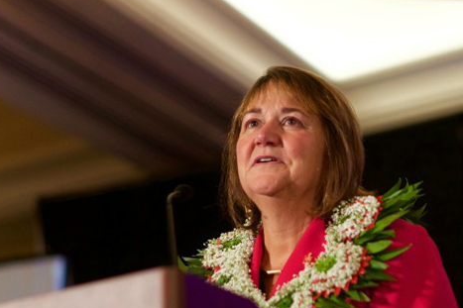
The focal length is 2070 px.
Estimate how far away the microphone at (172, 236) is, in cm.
316.9
